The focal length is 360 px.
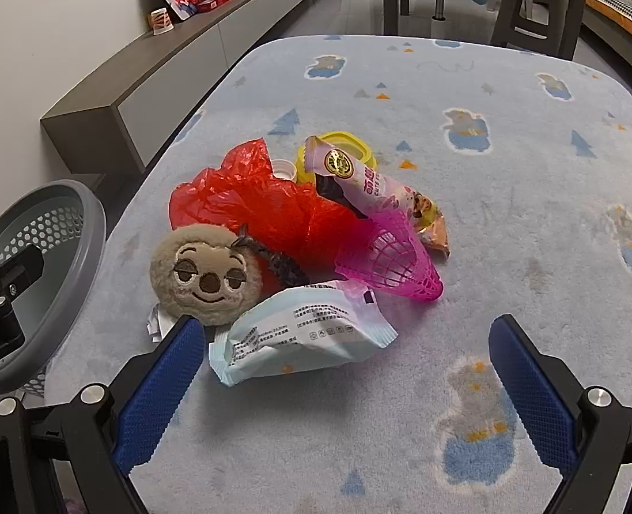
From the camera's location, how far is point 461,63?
17.60 inches

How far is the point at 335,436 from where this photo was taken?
0.629 feet

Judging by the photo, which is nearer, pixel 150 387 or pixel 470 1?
pixel 150 387

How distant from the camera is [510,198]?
0.282 metres

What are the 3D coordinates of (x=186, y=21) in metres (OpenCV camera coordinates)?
(-0.471, -0.800, 0.972)

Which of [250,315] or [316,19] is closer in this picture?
[250,315]

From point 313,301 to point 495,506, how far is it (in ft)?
0.541

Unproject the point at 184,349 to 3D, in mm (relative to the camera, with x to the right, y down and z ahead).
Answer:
(-41, 29, 103)

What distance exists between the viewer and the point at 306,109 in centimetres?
39.4

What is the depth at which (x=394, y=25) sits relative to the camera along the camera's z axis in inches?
43.46

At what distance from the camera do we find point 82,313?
0.259 m

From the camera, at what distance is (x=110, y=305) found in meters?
0.262

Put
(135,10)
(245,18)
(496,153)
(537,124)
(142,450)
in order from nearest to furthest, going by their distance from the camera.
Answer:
(142,450), (496,153), (537,124), (135,10), (245,18)

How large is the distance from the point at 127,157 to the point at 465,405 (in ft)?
2.782

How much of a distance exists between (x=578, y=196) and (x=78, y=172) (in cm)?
111.2

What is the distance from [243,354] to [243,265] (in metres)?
0.064

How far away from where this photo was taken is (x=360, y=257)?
226mm

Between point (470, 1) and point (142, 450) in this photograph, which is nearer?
point (142, 450)

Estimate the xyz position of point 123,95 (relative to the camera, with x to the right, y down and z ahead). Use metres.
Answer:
(-0.443, -0.349, 0.653)

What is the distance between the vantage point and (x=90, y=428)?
0.192 ft

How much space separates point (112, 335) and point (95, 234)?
0.351ft

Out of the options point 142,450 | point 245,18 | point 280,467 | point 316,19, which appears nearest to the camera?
point 142,450

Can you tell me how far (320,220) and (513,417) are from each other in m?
0.181
